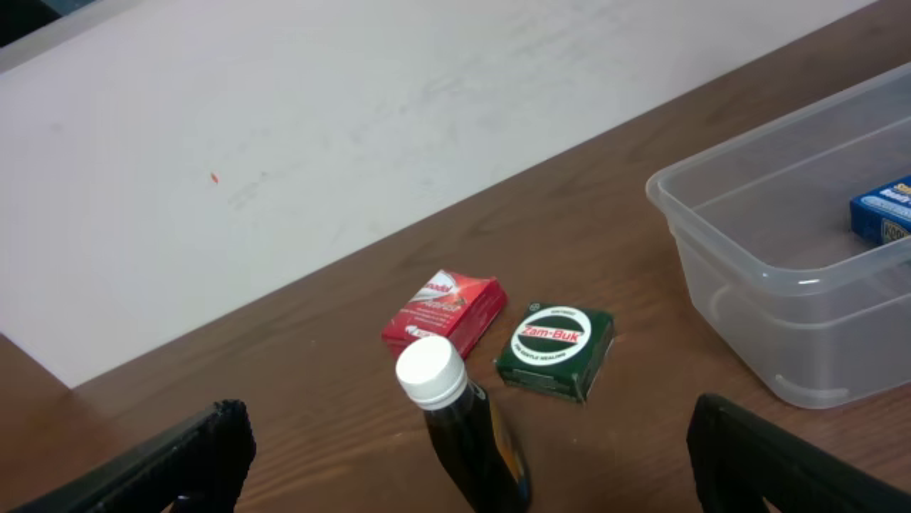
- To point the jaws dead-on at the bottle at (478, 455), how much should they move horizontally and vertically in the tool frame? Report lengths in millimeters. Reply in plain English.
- To line the gripper up with the bottle at (478, 455) in its own frame, it should move 11 mm right and 112 mm down.
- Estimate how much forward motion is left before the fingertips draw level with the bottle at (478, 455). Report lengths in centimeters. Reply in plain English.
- The approach depth from the fingertips to the bottle at (478, 455) is about 8.8 cm.
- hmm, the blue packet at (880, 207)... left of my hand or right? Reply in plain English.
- From the hand's current position, the blue packet at (880, 207) is to the right.
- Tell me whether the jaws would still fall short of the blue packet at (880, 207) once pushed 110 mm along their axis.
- yes
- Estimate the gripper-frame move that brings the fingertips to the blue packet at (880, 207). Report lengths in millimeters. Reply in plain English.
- The fingertips will meet the blue packet at (880, 207) after a gripper-frame move of 259 mm right, 24 mm down and 196 mm forward.
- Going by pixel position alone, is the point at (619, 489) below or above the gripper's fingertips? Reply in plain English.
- In the picture, the point at (619, 489) is below the gripper's fingertips.
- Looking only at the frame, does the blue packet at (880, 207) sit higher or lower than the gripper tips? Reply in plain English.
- The blue packet at (880, 207) is higher in the frame.
